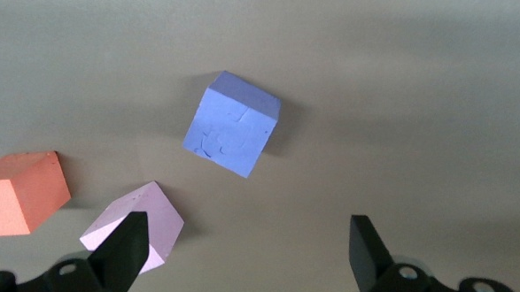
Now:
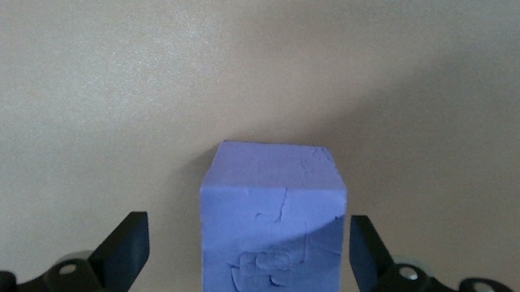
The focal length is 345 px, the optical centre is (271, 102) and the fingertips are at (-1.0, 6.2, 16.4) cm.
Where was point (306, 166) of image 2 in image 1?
[264, 103]
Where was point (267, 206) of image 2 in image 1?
[235, 112]
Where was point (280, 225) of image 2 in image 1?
[237, 123]
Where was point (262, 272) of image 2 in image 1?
[218, 144]
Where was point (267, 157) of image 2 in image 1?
[245, 90]
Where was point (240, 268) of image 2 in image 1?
[208, 137]
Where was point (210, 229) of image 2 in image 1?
[202, 111]
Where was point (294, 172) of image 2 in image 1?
[256, 102]
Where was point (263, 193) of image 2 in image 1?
[236, 104]
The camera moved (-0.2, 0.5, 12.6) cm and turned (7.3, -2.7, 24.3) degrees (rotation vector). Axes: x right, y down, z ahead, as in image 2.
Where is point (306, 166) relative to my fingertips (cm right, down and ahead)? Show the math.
In image 1: (264, 103)
Lens distortion: small, but the parallax is too slight for a reliable depth
Depth by eye ~ 16.8 cm
Right of the camera = (x - centre x) * depth / focal length = (306 - 271) * 16.8 / 345 = 1.7 cm
Down from the camera = (y - centre y) * depth / focal length = (166 - 102) * 16.8 / 345 = 3.1 cm
From the fingertips = (right, down, depth) - fingertips = (1.7, 3.1, 16.8) - (-1.0, 6.2, 16.4) = (2.7, -3.1, 0.4) cm
Between the fingers? no
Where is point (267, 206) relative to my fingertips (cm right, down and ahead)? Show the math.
In image 1: (235, 112)
Lens distortion: too large to triangulate
Depth by eye ~ 14.5 cm
Right of the camera = (x - centre x) * depth / focal length = (267 - 271) * 14.5 / 345 = -0.2 cm
Down from the camera = (y - centre y) * depth / focal length = (206 - 102) * 14.5 / 345 = 4.4 cm
From the fingertips = (right, down, depth) - fingertips = (-0.2, 4.4, 14.5) - (-1.0, 6.2, 16.4) = (0.8, -1.8, -1.9) cm
Between the fingers? no
